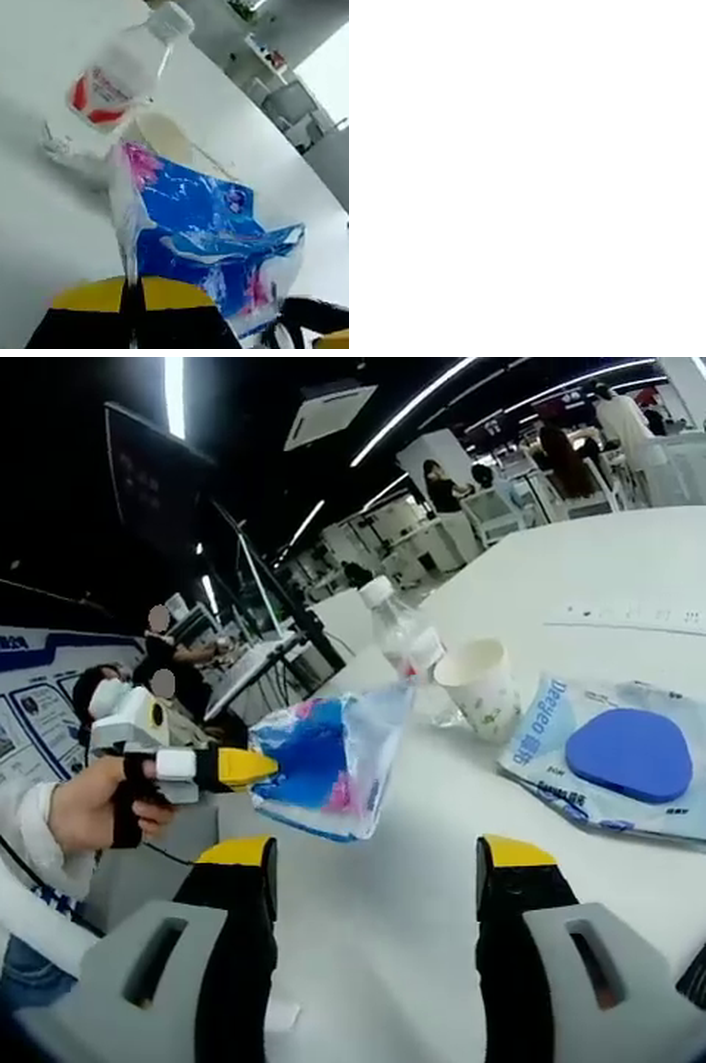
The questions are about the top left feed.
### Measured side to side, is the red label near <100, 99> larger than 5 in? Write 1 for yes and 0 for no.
0

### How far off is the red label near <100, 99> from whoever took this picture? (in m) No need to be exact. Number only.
0.25

